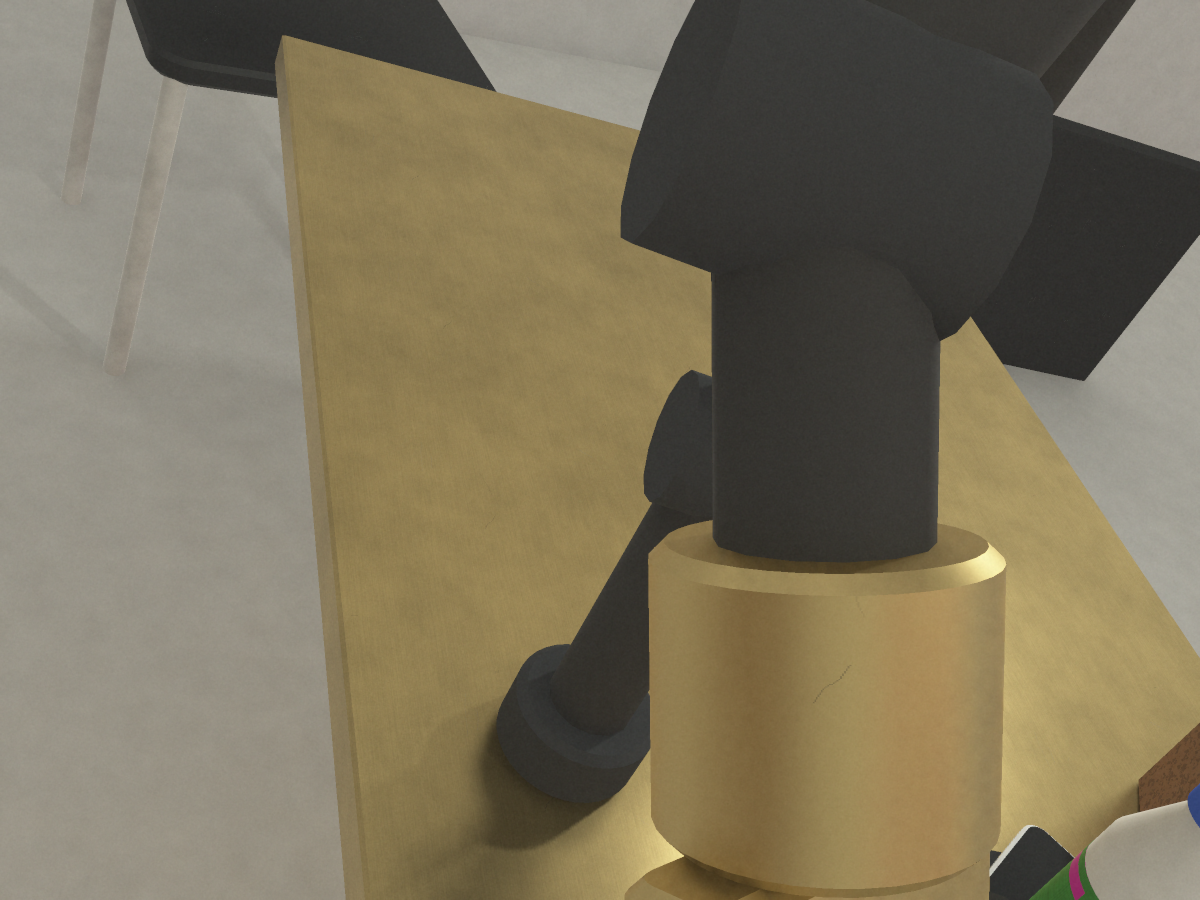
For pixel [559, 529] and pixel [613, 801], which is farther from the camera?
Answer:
pixel [559, 529]
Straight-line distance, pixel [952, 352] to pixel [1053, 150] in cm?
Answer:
147.6
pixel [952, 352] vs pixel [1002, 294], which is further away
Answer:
pixel [1002, 294]
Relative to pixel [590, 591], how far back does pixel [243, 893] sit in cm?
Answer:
54.6
